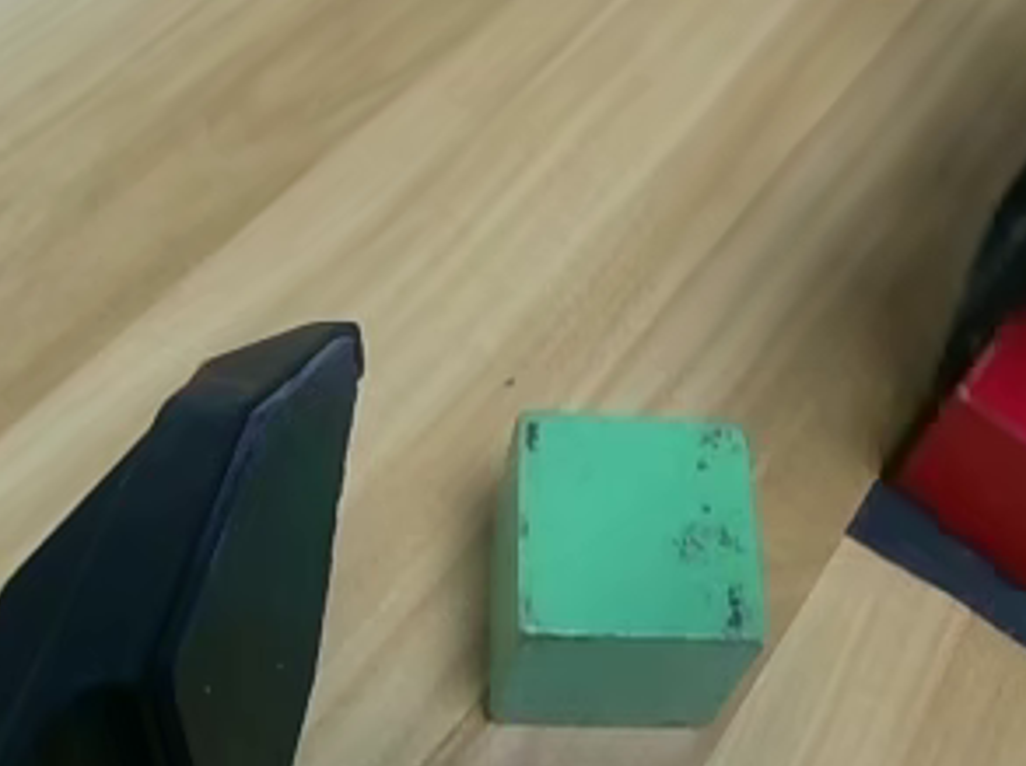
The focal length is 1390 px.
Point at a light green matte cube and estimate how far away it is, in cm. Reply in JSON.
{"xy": [632, 592], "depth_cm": 21.6}
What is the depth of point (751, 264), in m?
0.313
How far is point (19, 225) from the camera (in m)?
0.281
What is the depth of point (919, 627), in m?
0.267
